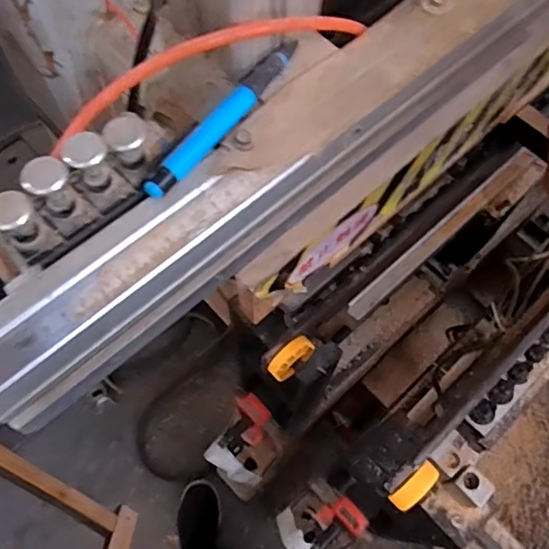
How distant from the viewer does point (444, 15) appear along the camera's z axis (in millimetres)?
330

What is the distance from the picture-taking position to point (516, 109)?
0.587 metres

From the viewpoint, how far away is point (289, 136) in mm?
288

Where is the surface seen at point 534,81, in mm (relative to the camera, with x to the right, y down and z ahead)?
(276, -205, 570)

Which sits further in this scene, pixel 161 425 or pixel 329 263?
pixel 161 425

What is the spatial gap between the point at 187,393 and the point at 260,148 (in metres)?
1.307

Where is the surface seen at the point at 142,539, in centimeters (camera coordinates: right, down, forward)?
(-34.6, 69.5, 140.4)

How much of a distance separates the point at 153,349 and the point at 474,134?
106.9cm

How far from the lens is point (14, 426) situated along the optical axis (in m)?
0.281

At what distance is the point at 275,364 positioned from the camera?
505mm

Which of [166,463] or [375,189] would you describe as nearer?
[375,189]

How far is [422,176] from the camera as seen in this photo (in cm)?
50.7

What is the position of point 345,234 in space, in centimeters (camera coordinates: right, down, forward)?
(6.2, -3.5, 46.6)

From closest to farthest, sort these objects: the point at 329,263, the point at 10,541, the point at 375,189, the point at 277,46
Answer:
the point at 277,46, the point at 375,189, the point at 329,263, the point at 10,541

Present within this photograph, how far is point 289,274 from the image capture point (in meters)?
0.427

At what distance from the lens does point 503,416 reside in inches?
25.17

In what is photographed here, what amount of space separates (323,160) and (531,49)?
30.5 cm

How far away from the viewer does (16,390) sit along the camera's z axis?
0.250 meters

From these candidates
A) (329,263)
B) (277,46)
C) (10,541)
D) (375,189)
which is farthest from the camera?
(10,541)

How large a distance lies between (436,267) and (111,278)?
0.834 m

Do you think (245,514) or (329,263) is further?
(245,514)

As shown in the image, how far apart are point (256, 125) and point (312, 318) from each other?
26.4cm

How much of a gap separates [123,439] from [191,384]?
230 millimetres
